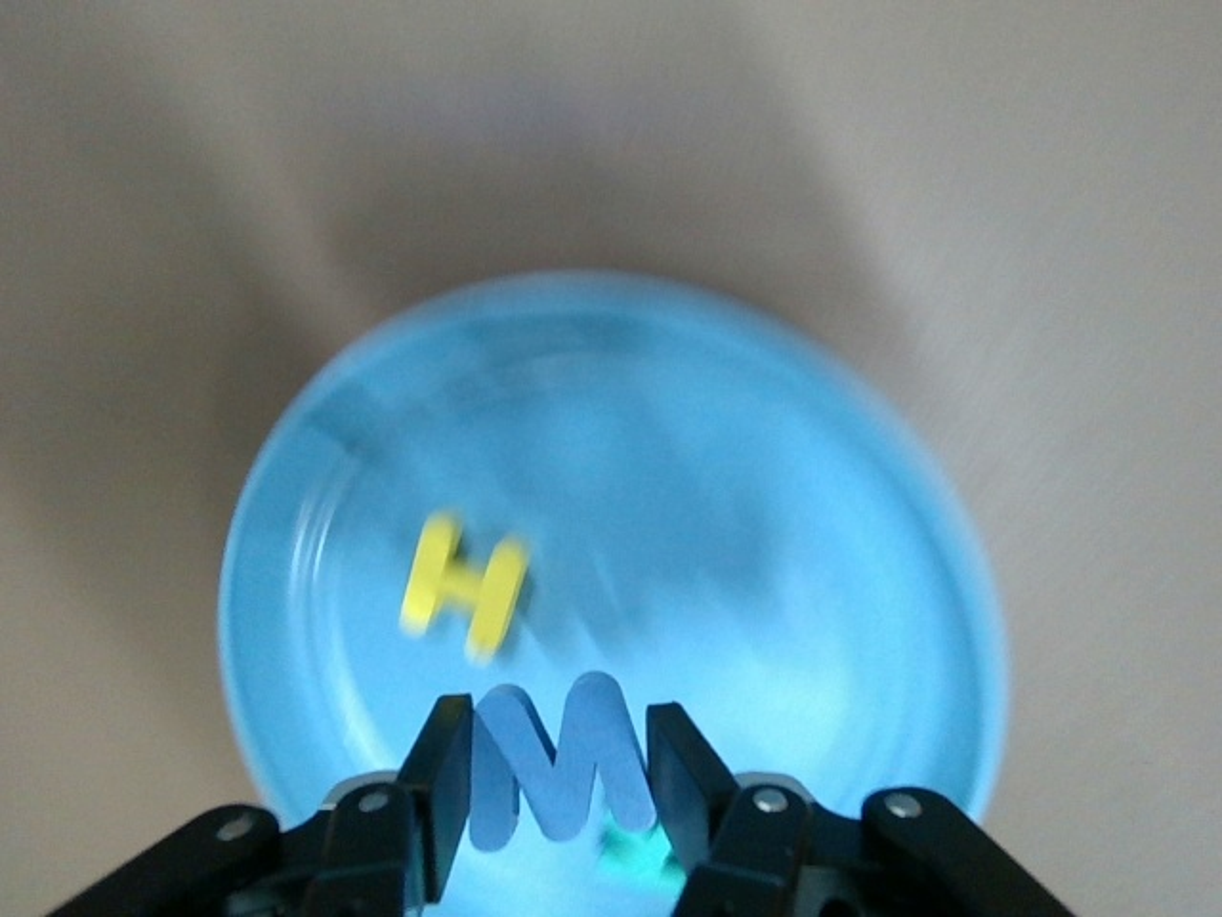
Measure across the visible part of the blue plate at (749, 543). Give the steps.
Real size ≈ 19.0 cm
Edges: (227, 548), (975, 542)
Apparent size = √((975 − 227)² + (548 − 542)²) = 748 px
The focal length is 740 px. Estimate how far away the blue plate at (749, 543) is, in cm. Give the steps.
Distance from the camera = focal length × real size ÷ apparent size = 740 × 19.0 ÷ 748 = 18.8 cm
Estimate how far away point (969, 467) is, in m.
0.18
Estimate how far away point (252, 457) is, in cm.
21.5
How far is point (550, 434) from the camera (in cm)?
19.2
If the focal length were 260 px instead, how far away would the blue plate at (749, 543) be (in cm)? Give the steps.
Distance from the camera = focal length × real size ÷ apparent size = 260 × 19.0 ÷ 748 = 6.6 cm
